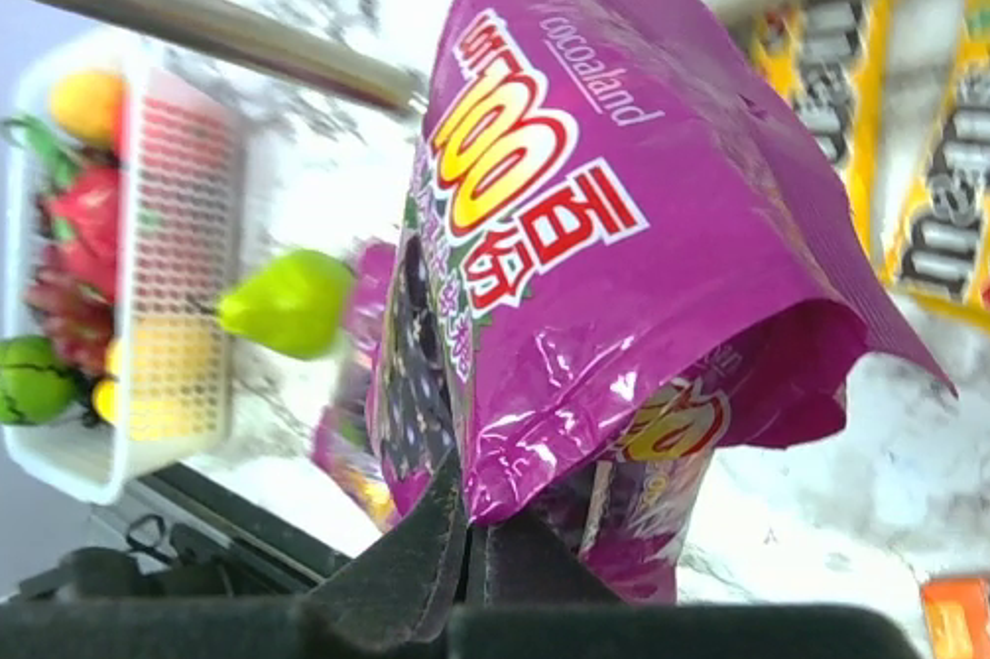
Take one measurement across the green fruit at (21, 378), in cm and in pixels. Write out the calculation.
Real span: about 7.4 cm
Opposite edges: (14, 339), (31, 424)
Apparent span = sqrt((31 - 14)^2 + (424 - 339)^2) = 87 px
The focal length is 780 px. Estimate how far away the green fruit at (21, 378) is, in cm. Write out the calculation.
Distance = focal length * real span / apparent span = 780 * 7.4 / 87 = 66.3 cm
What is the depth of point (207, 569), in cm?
63.2
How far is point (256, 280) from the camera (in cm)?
48.8
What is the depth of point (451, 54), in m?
0.15
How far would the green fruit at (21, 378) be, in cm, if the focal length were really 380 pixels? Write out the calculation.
Distance = focal length * real span / apparent span = 380 * 7.4 / 87 = 32.3 cm
